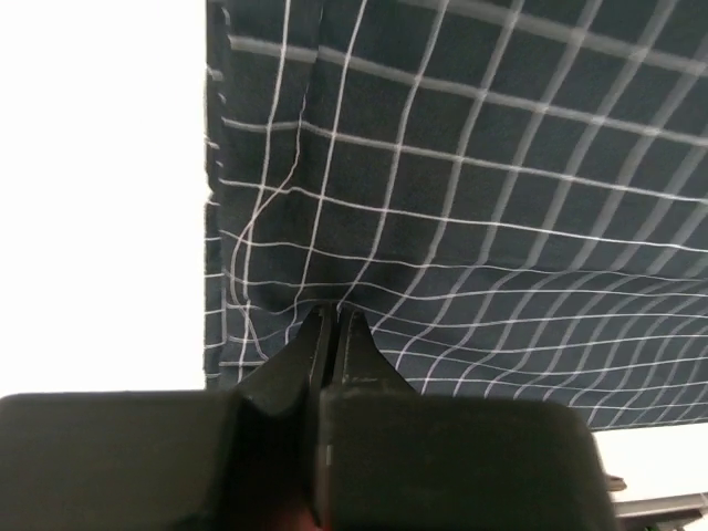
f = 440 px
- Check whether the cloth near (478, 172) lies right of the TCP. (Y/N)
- Y.
